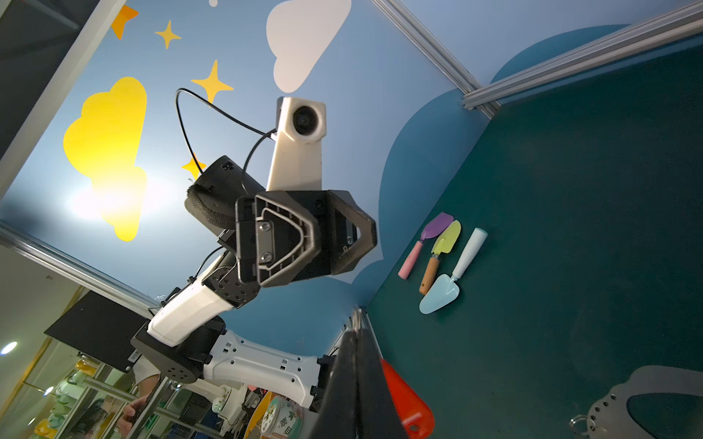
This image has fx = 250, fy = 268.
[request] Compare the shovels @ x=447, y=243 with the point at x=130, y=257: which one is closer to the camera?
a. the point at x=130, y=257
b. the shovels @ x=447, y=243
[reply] b
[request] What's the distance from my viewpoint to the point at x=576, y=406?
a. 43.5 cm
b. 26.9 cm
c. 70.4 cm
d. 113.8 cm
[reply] b
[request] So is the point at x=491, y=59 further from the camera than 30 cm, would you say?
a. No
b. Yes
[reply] b
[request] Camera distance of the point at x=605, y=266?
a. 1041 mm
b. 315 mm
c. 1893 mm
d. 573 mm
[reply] b
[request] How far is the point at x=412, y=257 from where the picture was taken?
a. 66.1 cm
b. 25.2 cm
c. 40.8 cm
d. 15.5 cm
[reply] a
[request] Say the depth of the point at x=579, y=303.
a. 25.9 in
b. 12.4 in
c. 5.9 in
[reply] b
